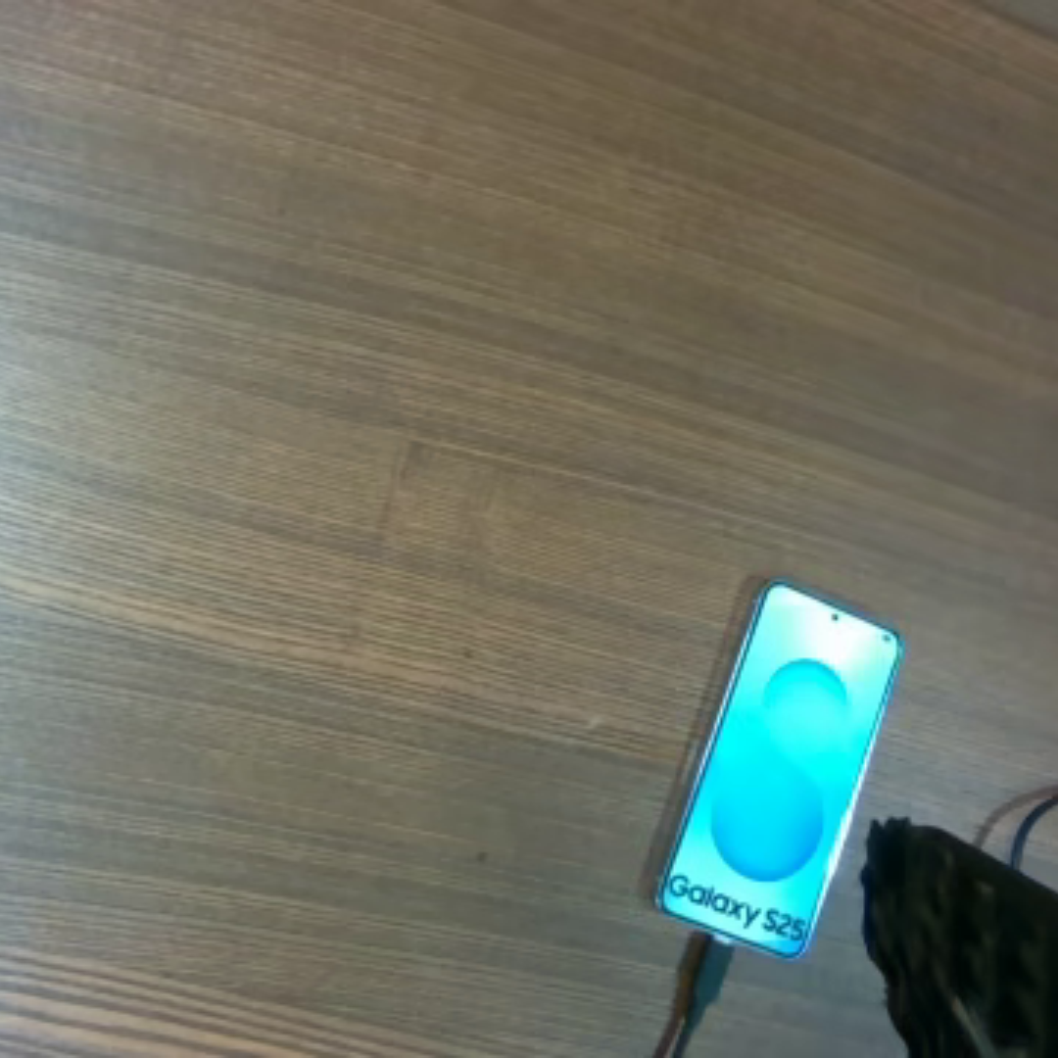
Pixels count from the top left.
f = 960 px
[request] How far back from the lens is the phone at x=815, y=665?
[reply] Depth: 406mm.
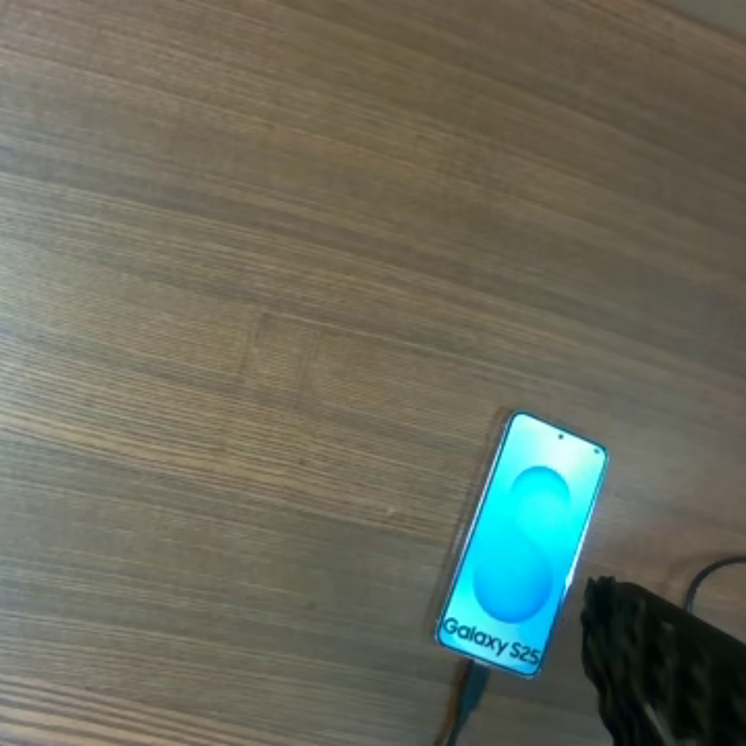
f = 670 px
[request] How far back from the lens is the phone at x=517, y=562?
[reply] Depth: 399mm.
